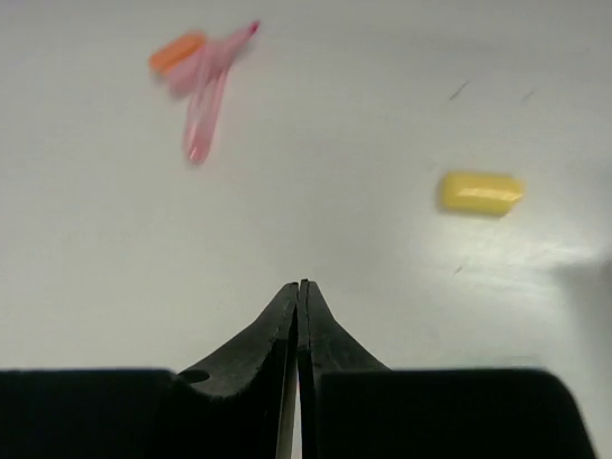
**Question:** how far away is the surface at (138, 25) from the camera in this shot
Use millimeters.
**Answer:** 375 mm.

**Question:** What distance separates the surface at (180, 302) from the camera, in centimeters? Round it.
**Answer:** 31 cm.

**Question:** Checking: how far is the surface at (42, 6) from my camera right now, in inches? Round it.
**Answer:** 16 in.

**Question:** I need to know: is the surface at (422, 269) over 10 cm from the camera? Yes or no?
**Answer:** Yes.

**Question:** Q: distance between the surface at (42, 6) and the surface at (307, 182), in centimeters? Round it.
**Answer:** 31 cm.

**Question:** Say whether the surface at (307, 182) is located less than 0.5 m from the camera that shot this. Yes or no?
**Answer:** Yes.

